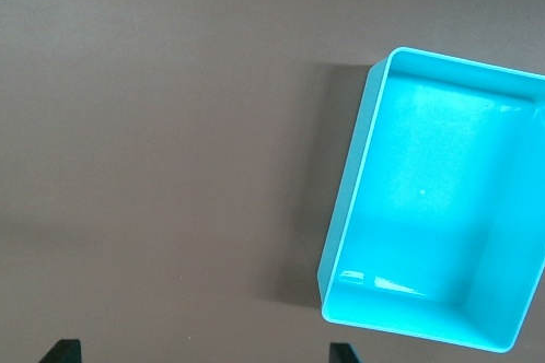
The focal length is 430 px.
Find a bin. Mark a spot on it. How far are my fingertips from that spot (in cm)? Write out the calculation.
Where the fingertips would meet: pixel (208, 352), depth: about 16.4 cm
Bin: pixel (448, 198), depth: about 57.4 cm
Ahead = object depth - fingertip depth = 57.4 - 16.4 = 41.0 cm
Right of the fingertips: about 29.9 cm
Down from the fingertips: about -6.0 cm
Total distance = sqrt(ahead^2 + right^2 + down^2) = sqrt(41.0^2 + 29.9^2 + (-6.0)^2) = 51.1 cm
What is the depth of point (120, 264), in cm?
60.7
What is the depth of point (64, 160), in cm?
57.4
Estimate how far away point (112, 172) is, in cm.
57.6
